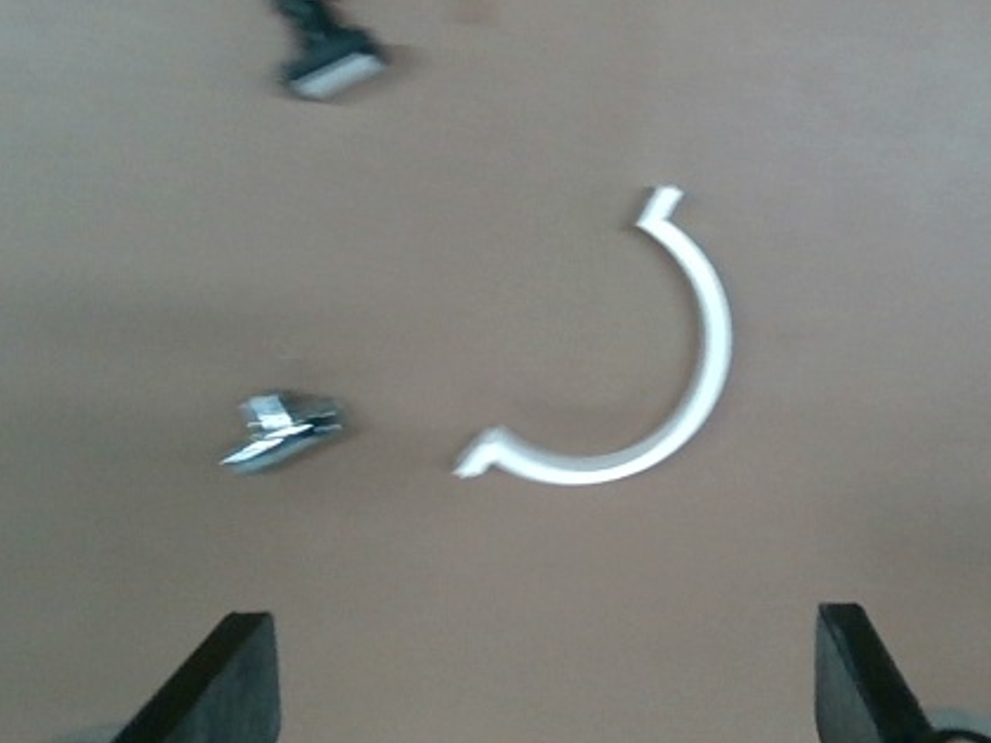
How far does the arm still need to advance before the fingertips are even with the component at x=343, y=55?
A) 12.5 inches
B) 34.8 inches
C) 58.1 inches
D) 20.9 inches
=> A) 12.5 inches
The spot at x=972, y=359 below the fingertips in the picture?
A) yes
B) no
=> B) no
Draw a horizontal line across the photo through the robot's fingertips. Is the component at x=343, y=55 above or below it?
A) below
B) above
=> B) above
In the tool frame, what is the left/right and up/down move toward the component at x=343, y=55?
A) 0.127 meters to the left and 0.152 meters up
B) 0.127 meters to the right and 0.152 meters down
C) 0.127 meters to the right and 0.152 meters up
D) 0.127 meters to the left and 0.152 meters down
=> A) 0.127 meters to the left and 0.152 meters up
